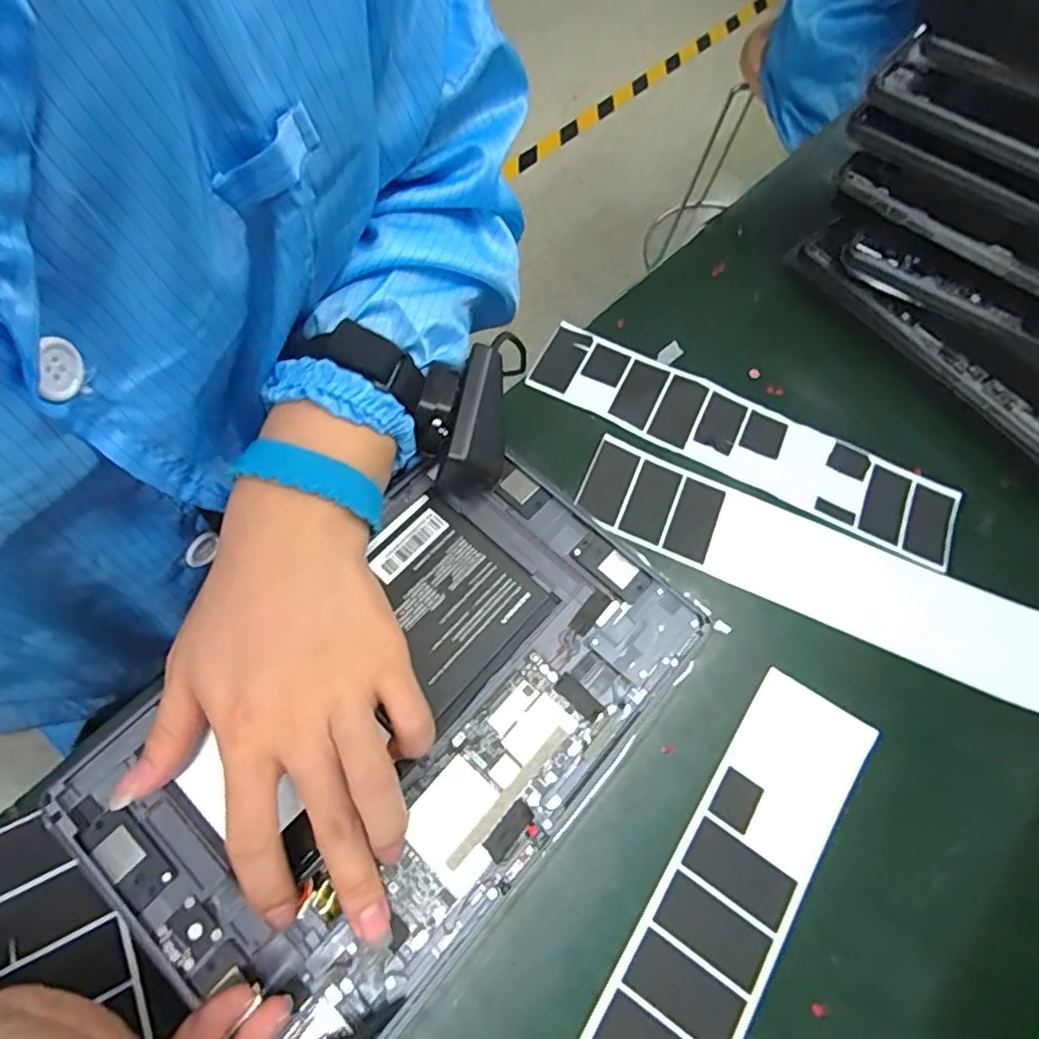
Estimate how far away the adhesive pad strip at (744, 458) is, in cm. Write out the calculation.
Endpoints: (542, 353), (954, 534)
True size ≈ 27.8 cm
Size in the image = √((954 − 542)² + (534 − 353)²) = 450 px
Focal length ≈ 620 px
Depth = focal length × true size ÷ size in the image = 620 × 27.8 ÷ 450 = 38.3 cm
